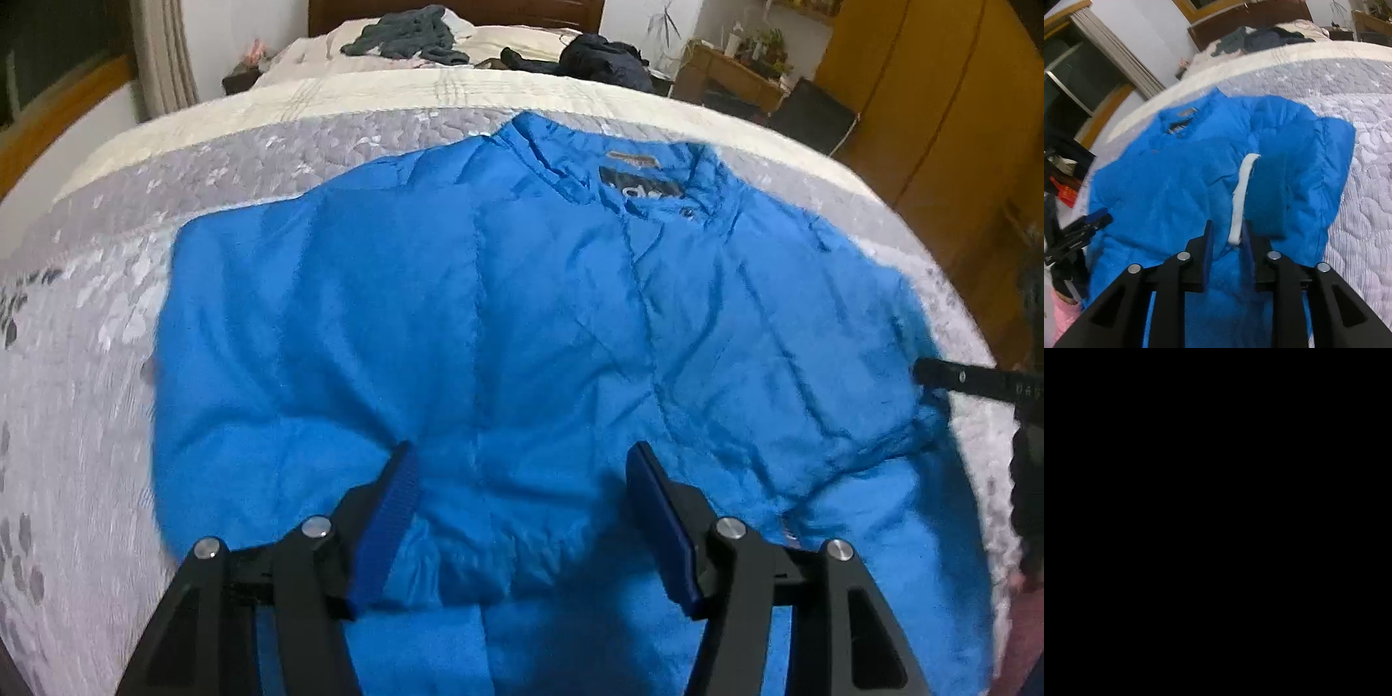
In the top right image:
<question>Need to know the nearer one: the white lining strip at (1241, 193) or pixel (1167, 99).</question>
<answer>The white lining strip at (1241, 193).</answer>
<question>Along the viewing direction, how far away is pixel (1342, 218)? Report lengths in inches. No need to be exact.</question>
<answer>4 inches.</answer>
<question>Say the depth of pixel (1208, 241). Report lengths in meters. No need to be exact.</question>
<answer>0.09 meters.</answer>
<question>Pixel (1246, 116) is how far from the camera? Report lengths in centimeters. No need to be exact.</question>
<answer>20 centimeters.</answer>
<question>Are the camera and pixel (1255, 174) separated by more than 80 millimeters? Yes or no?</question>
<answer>Yes.</answer>
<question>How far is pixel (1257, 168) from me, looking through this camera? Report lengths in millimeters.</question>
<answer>121 millimeters.</answer>
